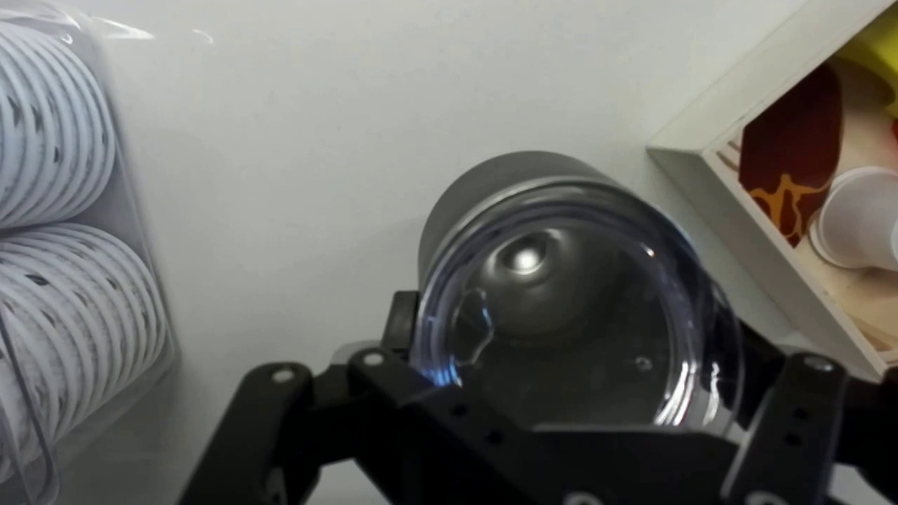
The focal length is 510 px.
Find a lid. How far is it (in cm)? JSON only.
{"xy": [575, 309], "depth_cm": 20.3}
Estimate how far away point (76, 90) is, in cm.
23.4
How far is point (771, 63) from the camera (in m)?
0.210
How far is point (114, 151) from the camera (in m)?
0.255
